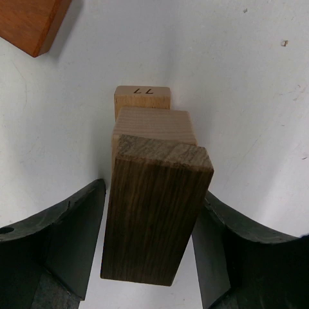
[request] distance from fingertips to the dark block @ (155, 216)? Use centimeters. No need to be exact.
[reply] Looks like 7 centimeters.
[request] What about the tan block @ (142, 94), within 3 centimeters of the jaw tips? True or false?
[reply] false
